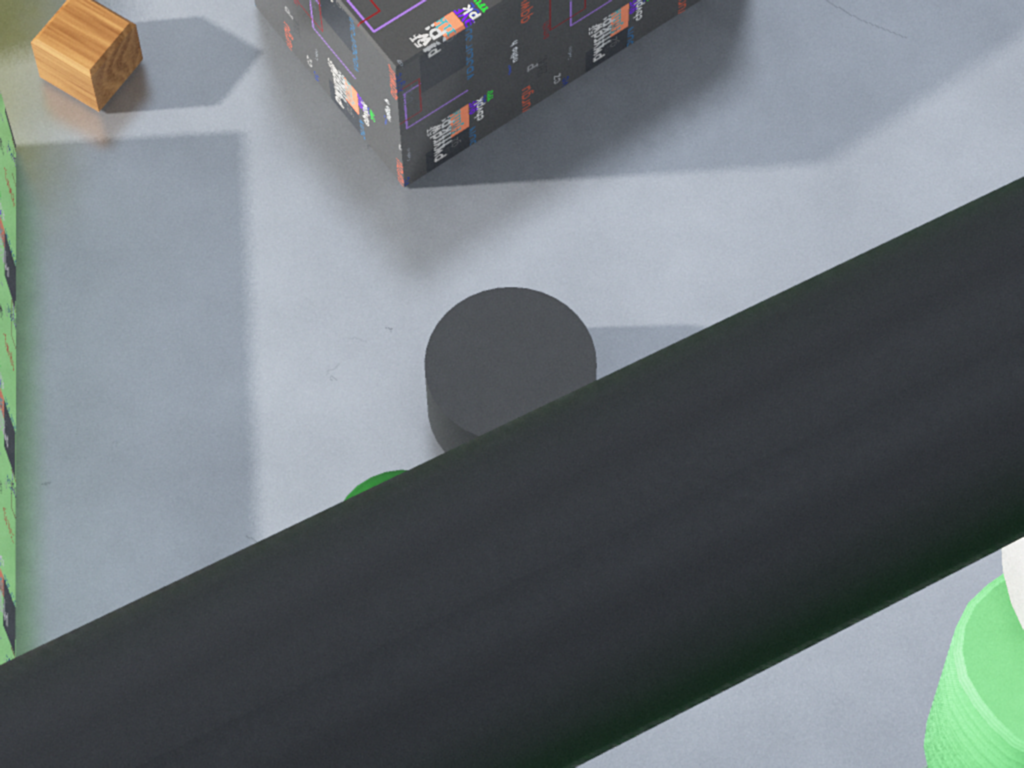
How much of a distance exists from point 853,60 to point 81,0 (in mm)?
227

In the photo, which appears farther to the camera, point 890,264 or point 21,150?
point 21,150

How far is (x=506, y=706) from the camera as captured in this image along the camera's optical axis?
15.86 inches

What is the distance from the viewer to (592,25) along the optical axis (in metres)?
0.950

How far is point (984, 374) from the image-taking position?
1.383 feet

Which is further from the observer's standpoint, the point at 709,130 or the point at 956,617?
the point at 709,130

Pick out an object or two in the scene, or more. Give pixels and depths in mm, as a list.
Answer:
- cube (87,51): 952 mm

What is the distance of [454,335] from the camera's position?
0.905 meters

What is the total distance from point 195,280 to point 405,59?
0.096 m

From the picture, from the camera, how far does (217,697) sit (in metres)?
0.393

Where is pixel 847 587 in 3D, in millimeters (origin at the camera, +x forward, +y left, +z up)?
(420, -43, -26)

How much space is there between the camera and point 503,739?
15.91 inches

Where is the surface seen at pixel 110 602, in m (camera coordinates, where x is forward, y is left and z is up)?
(0.900, 0.110, -0.060)

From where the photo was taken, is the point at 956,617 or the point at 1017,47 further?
the point at 1017,47

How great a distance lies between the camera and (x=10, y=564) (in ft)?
2.931

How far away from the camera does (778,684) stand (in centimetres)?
88.7

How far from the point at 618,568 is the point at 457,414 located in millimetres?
489
